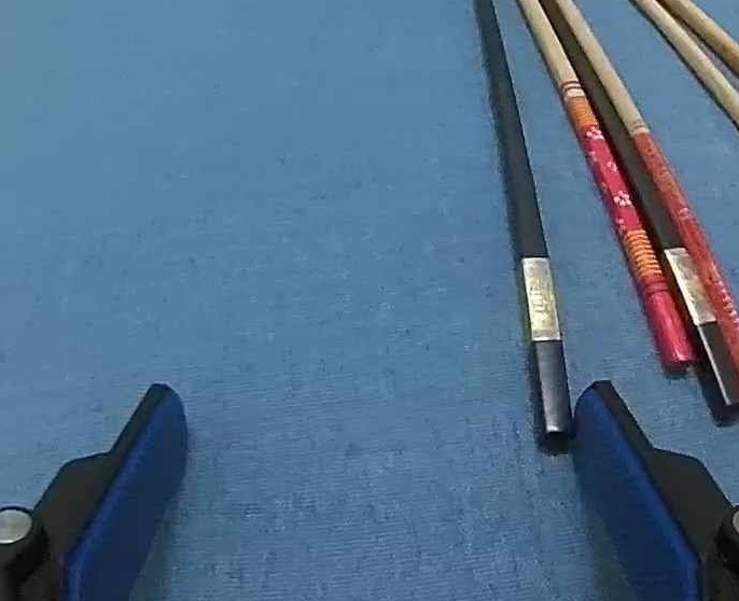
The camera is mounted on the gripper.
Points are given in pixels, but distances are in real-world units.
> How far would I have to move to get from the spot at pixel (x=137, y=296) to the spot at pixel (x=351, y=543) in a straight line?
70 millimetres
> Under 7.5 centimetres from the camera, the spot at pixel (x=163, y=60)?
Nope
